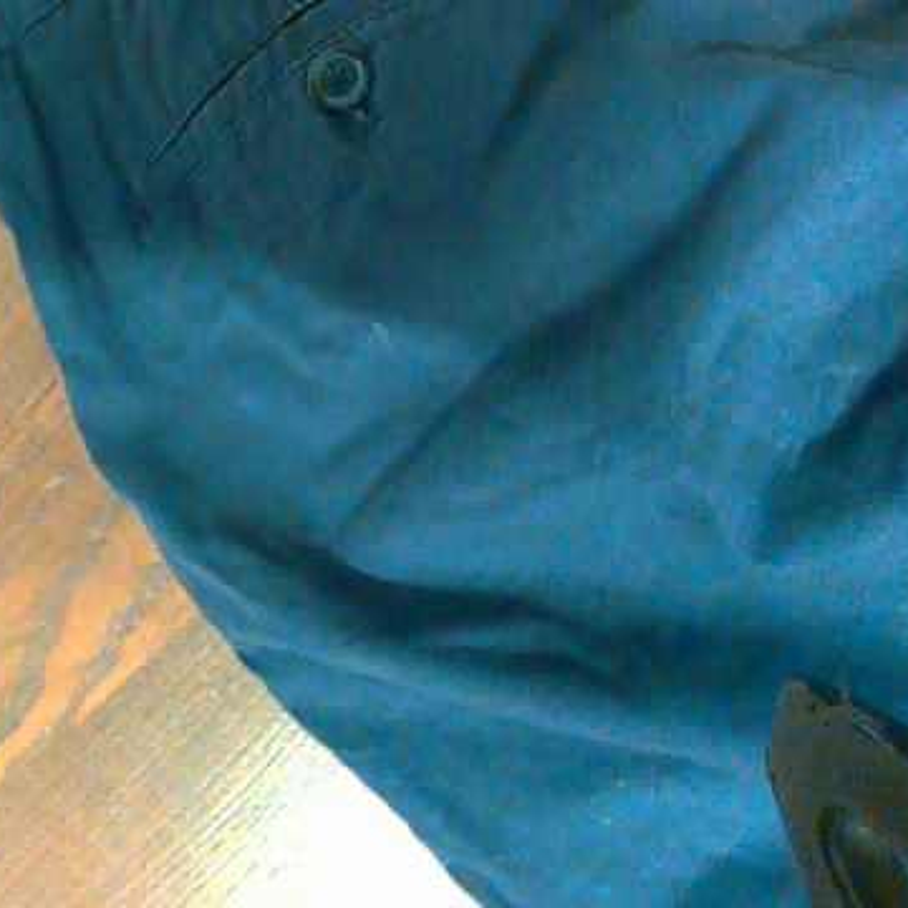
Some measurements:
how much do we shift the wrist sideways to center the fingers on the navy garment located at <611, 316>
Roughly 5.5 cm right.
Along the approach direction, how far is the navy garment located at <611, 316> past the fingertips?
10.6 cm or so.
